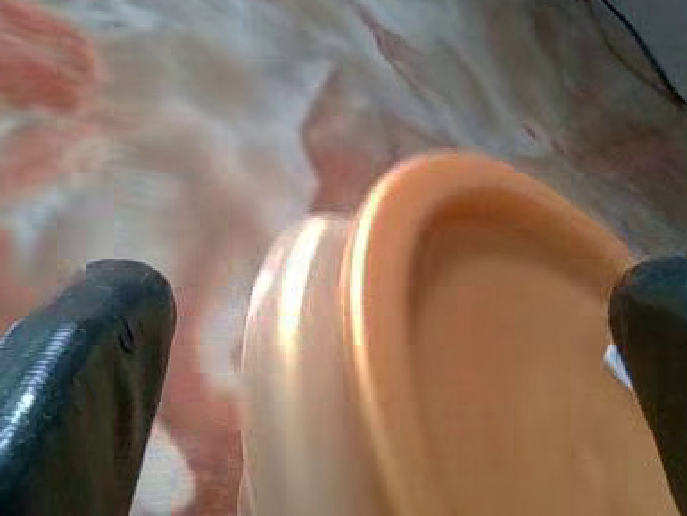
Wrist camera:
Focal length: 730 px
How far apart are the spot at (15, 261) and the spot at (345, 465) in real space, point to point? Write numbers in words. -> three inches
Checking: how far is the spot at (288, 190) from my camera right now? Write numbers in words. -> eight inches
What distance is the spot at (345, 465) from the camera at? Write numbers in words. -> three inches
